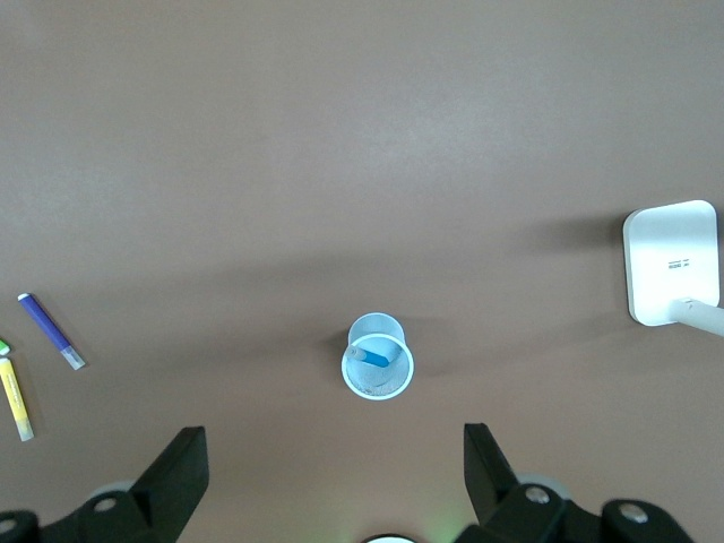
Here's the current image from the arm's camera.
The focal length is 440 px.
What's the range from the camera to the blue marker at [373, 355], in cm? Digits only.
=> 61.2
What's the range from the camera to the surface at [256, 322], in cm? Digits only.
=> 63.8
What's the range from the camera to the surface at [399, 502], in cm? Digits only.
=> 69.2
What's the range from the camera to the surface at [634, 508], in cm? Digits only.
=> 9.5
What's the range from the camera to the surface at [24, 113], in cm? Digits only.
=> 58.7
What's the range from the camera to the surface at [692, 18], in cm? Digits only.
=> 55.7
